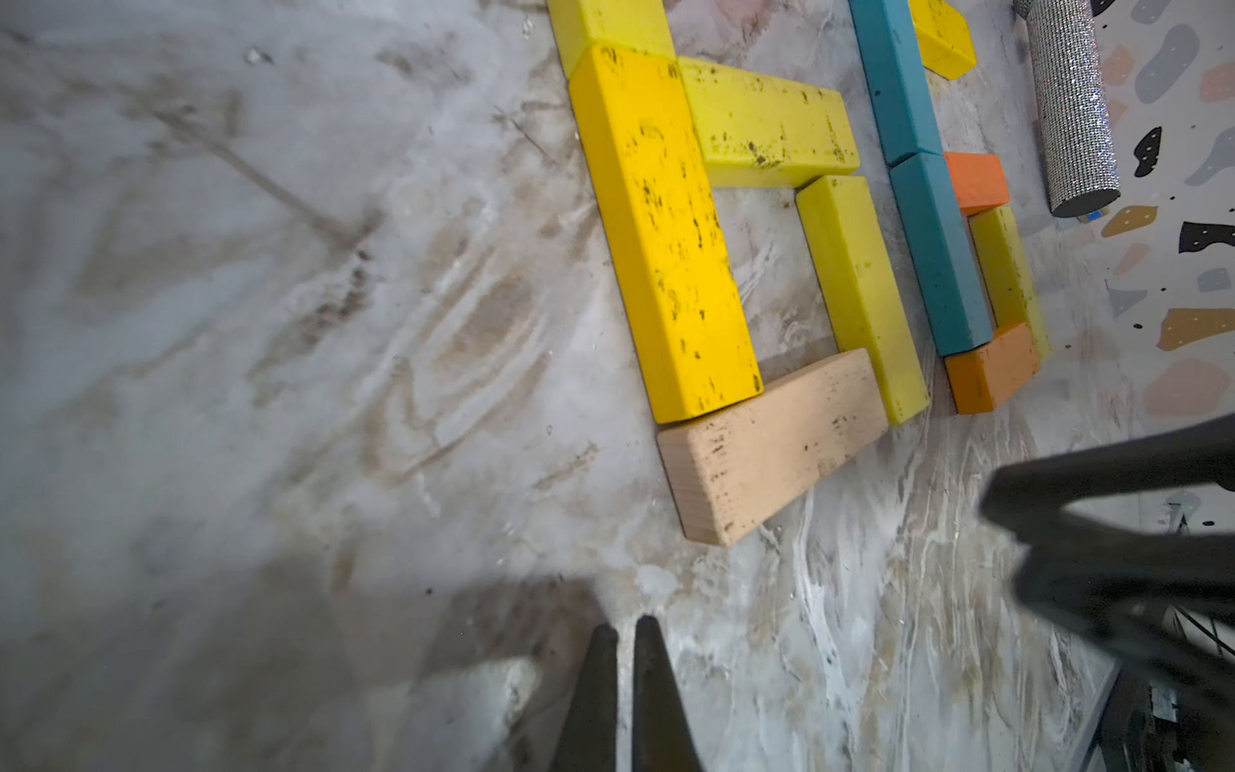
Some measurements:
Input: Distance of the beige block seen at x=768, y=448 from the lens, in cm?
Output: Roughly 11.7 centimeters.
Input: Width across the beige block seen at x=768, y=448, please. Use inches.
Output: Looks like 1.1 inches.
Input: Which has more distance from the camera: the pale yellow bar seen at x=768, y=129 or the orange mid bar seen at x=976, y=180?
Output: I'd go with the orange mid bar.
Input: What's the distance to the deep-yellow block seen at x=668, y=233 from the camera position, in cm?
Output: 10.8 centimeters or so.
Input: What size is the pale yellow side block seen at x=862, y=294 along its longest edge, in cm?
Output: About 8.8 centimeters.
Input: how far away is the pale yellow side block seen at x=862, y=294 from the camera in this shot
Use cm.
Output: 15.7 centimeters or so.
